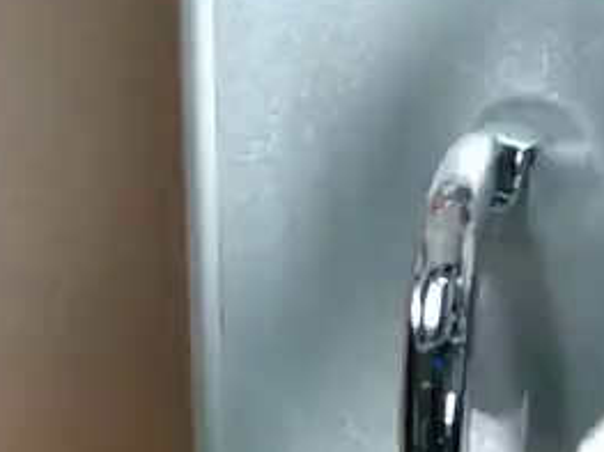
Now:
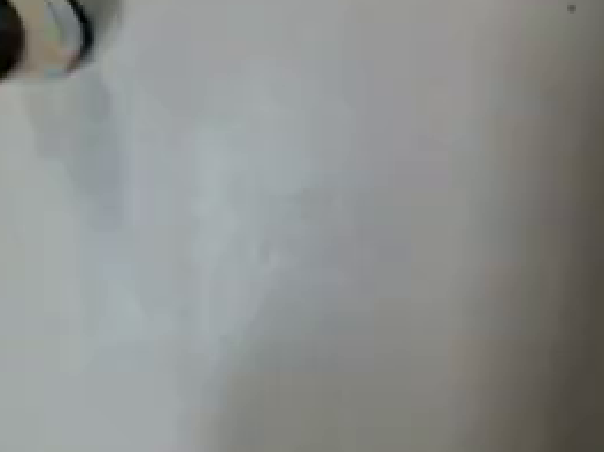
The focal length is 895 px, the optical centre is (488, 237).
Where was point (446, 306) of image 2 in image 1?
out of view
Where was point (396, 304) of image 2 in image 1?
out of view
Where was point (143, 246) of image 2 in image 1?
out of view
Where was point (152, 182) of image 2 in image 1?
out of view
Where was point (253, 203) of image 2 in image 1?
out of view
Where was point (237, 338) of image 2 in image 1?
out of view
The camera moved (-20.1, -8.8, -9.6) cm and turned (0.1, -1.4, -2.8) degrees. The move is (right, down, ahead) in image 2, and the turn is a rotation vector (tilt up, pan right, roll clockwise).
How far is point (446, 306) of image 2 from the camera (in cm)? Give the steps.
Same point in image 1: out of view, so can't triangulate
Depth ~ 45.8 cm
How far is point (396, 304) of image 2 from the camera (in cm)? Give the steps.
Same point in image 1: out of view, so can't triangulate
Depth ~ 45.9 cm
